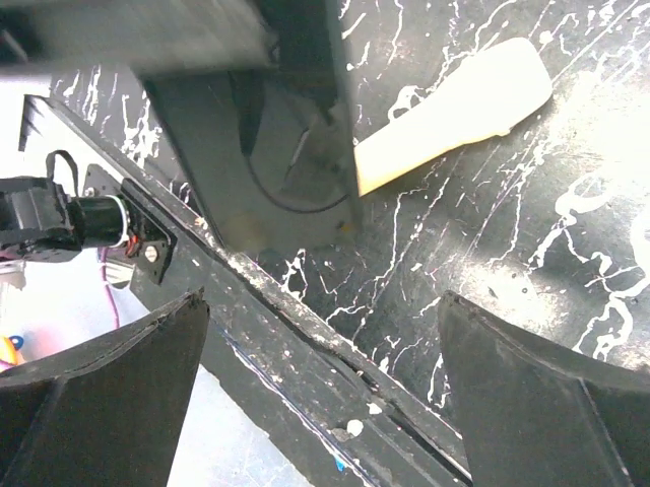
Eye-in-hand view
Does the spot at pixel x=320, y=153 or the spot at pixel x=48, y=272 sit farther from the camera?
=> the spot at pixel x=48, y=272
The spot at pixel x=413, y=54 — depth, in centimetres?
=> 28.0 centimetres
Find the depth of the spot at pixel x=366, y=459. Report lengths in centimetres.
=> 34.4 centimetres
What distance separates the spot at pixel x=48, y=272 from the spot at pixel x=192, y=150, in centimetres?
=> 64.3 centimetres
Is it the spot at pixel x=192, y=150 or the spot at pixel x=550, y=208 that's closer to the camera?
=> the spot at pixel x=192, y=150
